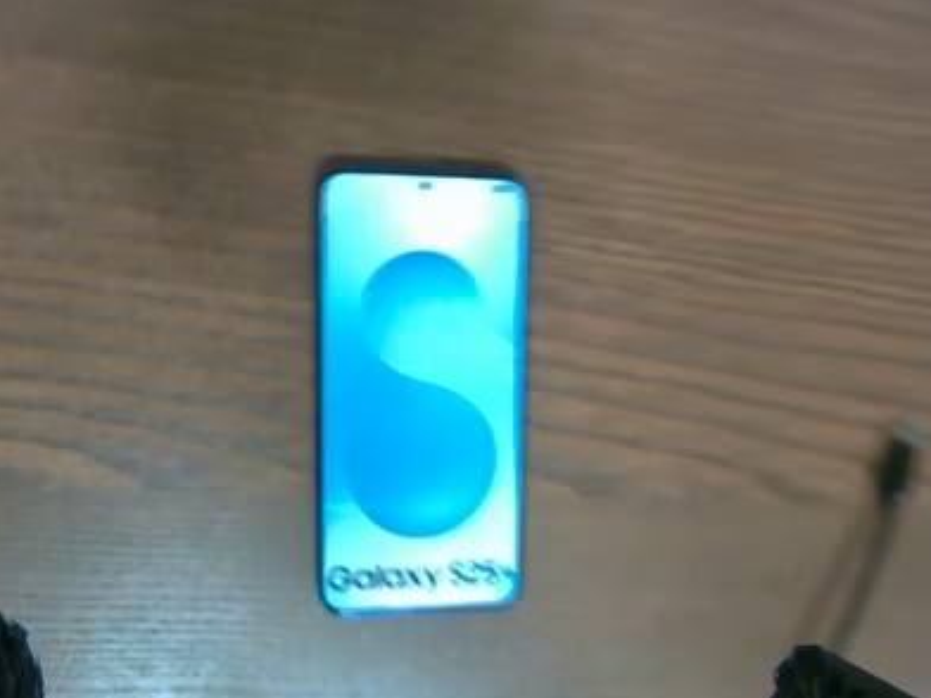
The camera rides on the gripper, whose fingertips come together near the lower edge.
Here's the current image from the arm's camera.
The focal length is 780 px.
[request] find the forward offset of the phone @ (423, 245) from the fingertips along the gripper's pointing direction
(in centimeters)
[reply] 19.8 centimeters
